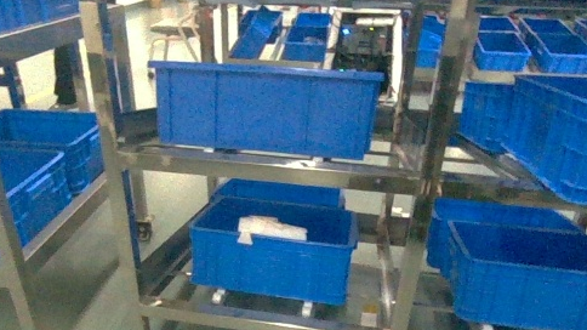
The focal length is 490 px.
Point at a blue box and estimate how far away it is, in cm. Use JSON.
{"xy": [277, 267], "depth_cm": 125.2}
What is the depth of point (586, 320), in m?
1.162
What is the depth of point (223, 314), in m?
1.227
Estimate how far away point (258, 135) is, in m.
1.028
